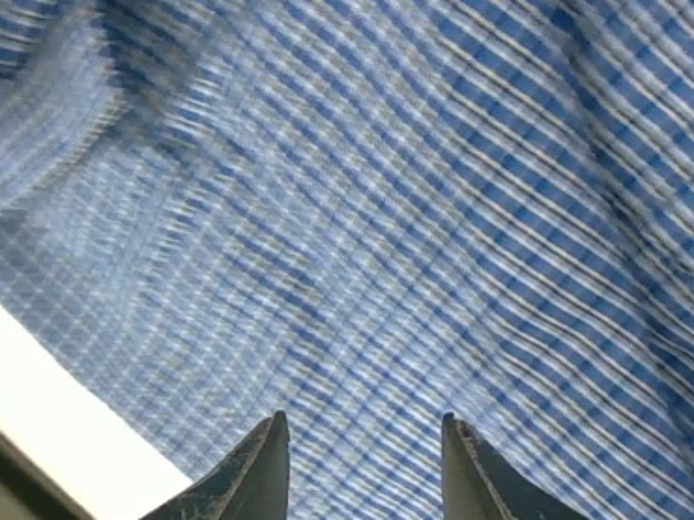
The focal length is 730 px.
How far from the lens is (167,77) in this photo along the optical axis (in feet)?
0.679

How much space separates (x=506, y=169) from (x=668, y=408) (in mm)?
75

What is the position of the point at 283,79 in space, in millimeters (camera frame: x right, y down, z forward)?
(-16, -46, 195)

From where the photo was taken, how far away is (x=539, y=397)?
0.195m

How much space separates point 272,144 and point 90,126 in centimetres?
5.8

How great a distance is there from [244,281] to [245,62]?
6.4 cm

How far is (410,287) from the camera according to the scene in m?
0.199

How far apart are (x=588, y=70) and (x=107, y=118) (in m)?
0.134

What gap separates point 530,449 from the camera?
20.2cm

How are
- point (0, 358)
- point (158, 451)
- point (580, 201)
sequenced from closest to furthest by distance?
point (580, 201) < point (158, 451) < point (0, 358)

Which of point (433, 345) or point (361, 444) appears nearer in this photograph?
point (433, 345)

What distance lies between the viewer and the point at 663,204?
0.173 metres

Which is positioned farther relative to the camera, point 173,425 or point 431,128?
point 173,425

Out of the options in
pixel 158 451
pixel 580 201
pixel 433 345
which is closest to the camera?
pixel 580 201

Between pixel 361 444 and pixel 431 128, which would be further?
pixel 361 444

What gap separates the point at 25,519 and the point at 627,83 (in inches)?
13.37

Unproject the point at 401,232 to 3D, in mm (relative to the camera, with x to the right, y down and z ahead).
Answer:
(15, -7, 196)

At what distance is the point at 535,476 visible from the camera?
204mm

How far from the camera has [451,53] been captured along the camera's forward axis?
17.4 centimetres

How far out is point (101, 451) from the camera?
30.8cm

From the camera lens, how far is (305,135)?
198mm

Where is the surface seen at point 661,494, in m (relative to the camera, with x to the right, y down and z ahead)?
(0.085, 0.063, 0.188)

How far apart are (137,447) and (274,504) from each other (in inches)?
7.83
